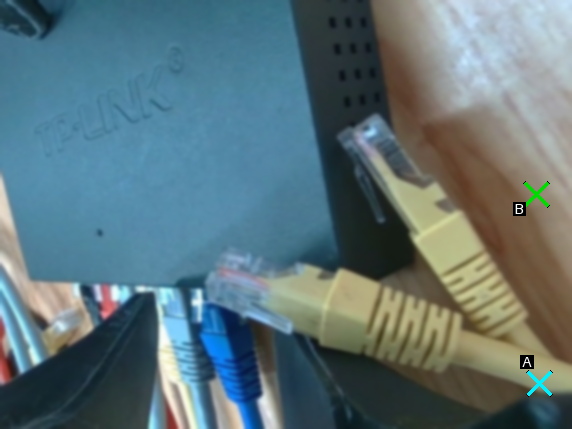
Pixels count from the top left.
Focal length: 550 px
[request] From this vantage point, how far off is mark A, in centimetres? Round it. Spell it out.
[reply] ten centimetres
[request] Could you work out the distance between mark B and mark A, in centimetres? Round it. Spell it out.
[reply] three centimetres
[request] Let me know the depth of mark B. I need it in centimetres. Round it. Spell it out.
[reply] ten centimetres
